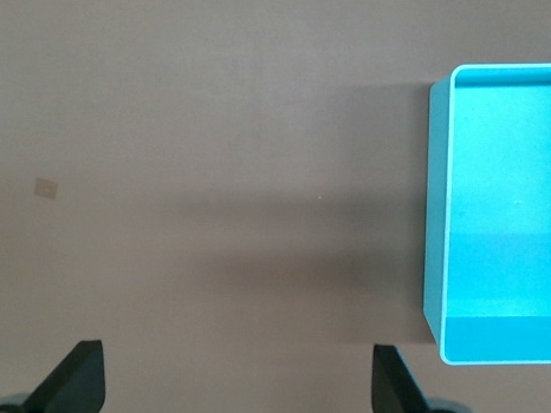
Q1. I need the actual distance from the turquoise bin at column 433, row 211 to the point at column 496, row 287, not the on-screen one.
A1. Approximately 0.148 m.

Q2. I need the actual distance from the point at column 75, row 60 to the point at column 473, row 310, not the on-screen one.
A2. Approximately 0.596 m.

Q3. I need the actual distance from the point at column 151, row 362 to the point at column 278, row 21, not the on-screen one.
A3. Approximately 0.476 m.

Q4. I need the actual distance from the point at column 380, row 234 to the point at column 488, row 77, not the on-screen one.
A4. Approximately 0.222 m.

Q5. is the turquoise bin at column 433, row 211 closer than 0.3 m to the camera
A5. No.

